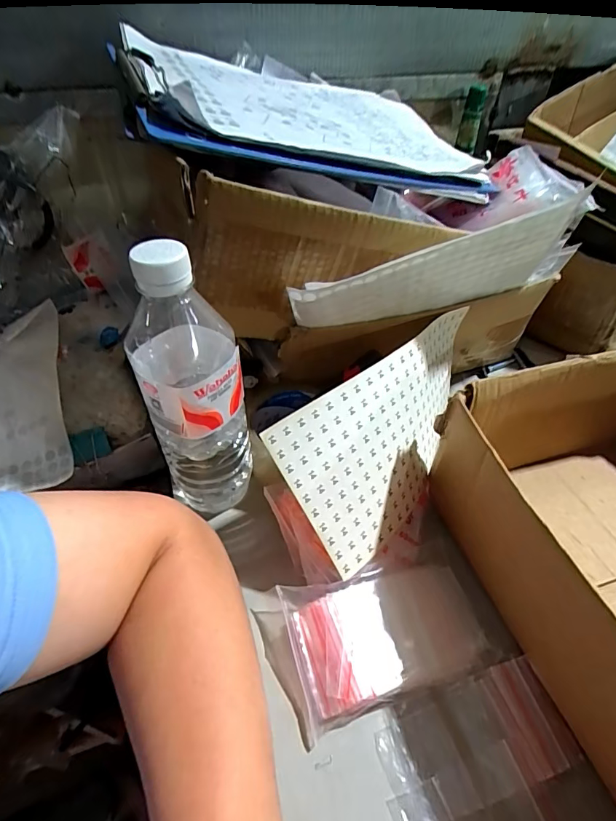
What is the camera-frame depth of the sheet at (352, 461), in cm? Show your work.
Edge pixels: (263, 442), (468, 308)
Actual size across the view ≈ 20.4 cm
Apparent size = √((468 - 263)² + (442 - 308)²) = 245 px
Focal length ≈ 430 px
Distance = focal length × actual size / apparent size = 430 × 20.4 / 245 = 35.8 cm
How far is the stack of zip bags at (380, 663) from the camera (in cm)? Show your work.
Edge pixels: (296, 671), (483, 632)
Actual size across the view ≈ 13.1 cm
Apparent size = √((483 - 296)² + (671 - 632)²) = 191 px
Distance = focal length × actual size / apparent size = 430 × 13.1 / 191 = 29.5 cm
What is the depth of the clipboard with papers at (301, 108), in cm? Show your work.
Edge pixels: (121, 78), (492, 184)
Actual size across the view ≈ 36.9 cm
Apparent size = √((492 - 121)² + (184 - 78)²) = 386 px
Distance = focal length × actual size / apparent size = 430 × 36.9 / 386 = 41.1 cm
